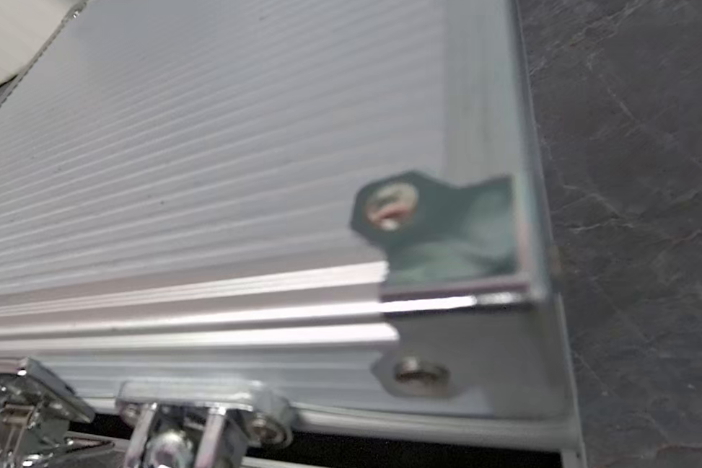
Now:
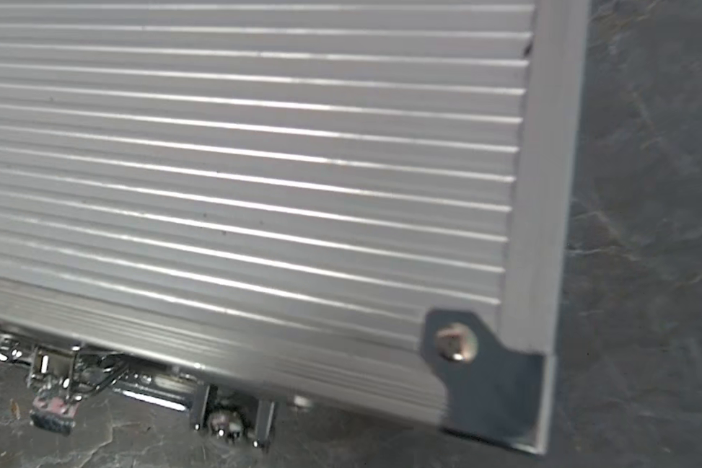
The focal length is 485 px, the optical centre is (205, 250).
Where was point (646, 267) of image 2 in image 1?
[644, 232]
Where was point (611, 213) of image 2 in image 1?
[606, 193]
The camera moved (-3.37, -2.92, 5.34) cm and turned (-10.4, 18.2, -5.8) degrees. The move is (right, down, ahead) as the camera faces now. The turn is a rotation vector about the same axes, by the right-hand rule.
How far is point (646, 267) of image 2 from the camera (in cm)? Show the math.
In image 1: (644, 232)
Lens distortion: small
With the camera's turn undone = (644, 232) rotated by (10.4, -18.2, 5.8) degrees = (428, 184)
Parallax in x = 428 - 646 = -218 px
Pixels from centre = 428 - 205 = 223 px
Depth = (focal length · move right - pixels from centre · move ahead) / parallax = (485 · (-3.37) - 223 · 5.34) / (-218) = (-1634.45 - 1190.82) / (-218) = -2825.27 / (-218) = 13.0 cm
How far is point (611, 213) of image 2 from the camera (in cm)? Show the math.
In image 1: (606, 193)
Lens distortion: small
With the camera's turn undone = (606, 193) rotated by (10.4, -18.2, 5.8) degrees = (409, 147)
Parallax in x = 409 - 611 = -202 px
Pixels from centre = 409 - 205 = 204 px
Depth = (focal length · move right - pixels from centre · move ahead) / parallax = (485 · (-3.37) - 204 · 5.34) / (-202) = (-1634.45 - 1089.36) / (-202) = -2723.81 / (-202) = 13.5 cm
